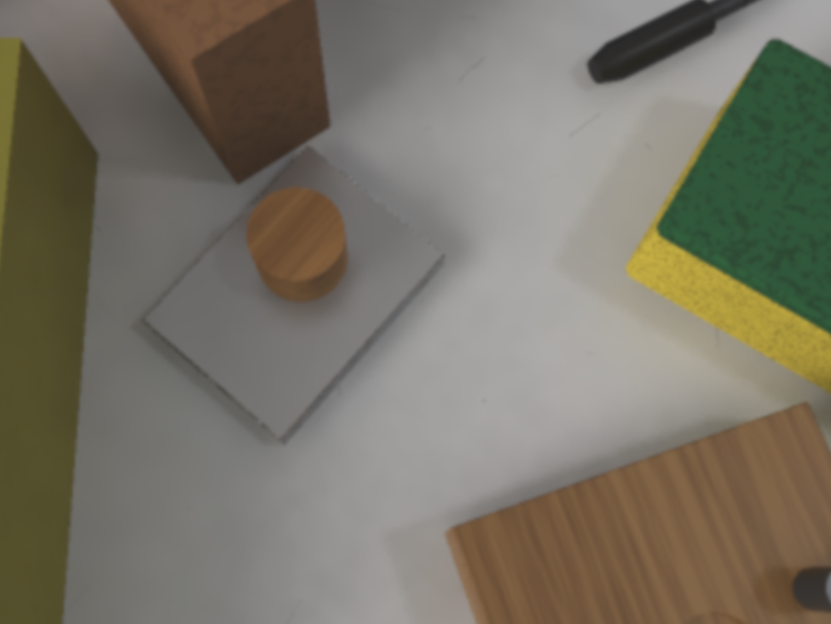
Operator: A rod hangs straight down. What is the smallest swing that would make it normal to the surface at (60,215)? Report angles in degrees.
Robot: 90
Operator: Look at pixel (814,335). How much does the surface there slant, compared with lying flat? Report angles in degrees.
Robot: 89
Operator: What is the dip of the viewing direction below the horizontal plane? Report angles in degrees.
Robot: 74
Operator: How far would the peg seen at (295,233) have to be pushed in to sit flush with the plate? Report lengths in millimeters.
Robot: 19
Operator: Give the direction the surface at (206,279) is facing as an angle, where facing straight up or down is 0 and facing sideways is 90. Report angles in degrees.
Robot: 0
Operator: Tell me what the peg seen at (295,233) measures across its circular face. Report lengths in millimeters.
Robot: 26
